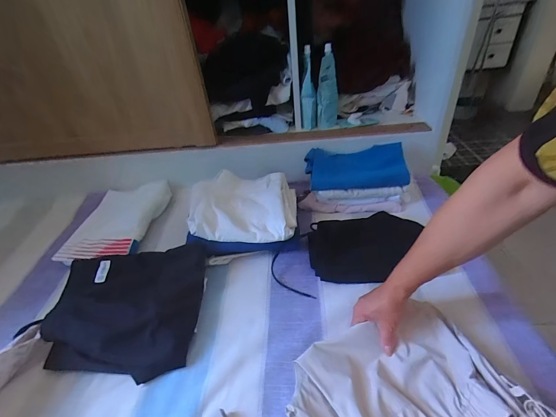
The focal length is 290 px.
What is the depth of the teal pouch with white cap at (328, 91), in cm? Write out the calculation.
Edges: (328, 43), (327, 128)
True size ≈ 24.7 cm
Size in pixels = √((328 - 327)² + (128 - 43)²) = 85 px
Depth = focal length × true size / size in pixels = 290 × 24.7 / 85 = 84.3 cm
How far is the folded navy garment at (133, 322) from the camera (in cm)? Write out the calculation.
Edges: (42, 320), (197, 320)
True size ≈ 31.5 cm
Size in pixels = 197 - 42 = 155 px
Depth = focal length × true size / size in pixels = 290 × 31.5 / 155 = 58.9 cm
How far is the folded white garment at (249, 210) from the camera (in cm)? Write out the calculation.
Edges: (189, 204), (296, 207)
True size ≈ 26.6 cm
Size in pixels = √((296 - 189)² + (207 - 204)²) = 107 px
Depth = focal length × true size / size in pixels = 290 × 26.6 / 107 = 72.1 cm
